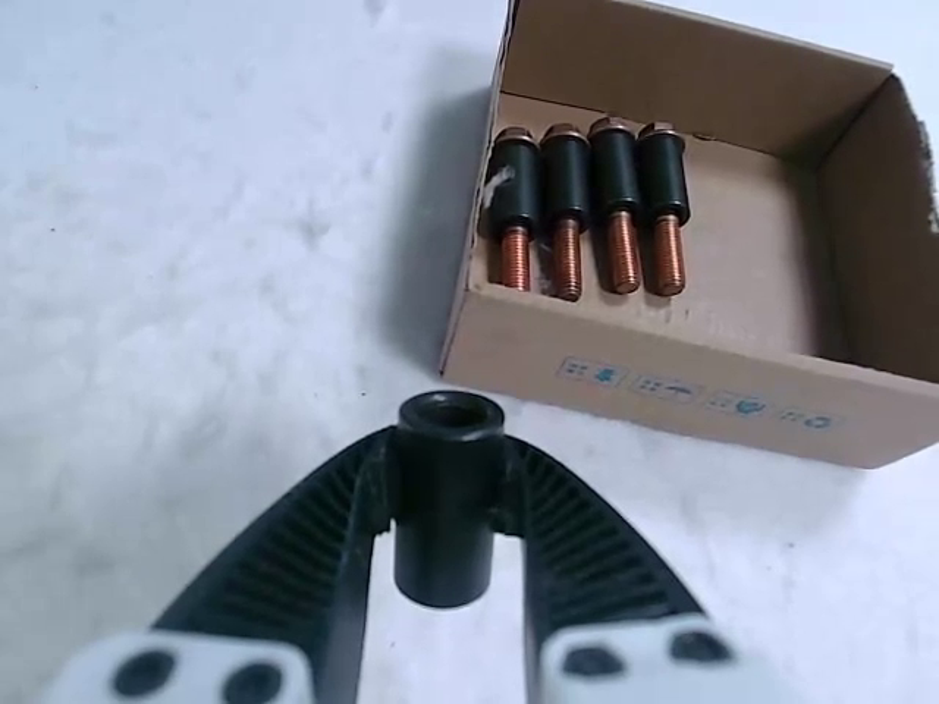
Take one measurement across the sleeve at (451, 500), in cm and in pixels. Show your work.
Real span ≈ 1.9 cm
Endpoints: (401, 499), (502, 501)
Apparent span = √((502 − 401)² + (501 − 499)²) = 101 px
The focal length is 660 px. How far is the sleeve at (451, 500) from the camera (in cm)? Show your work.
Depth = focal length × real span ÷ apparent span = 660 × 1.9 ÷ 101 = 12.4 cm
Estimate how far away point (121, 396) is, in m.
0.192
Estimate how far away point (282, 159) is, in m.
0.248
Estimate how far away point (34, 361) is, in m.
0.192
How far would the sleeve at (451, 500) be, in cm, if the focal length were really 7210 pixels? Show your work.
Depth = focal length × real span ÷ apparent span = 7210 × 1.9 ÷ 101 = 135.6 cm
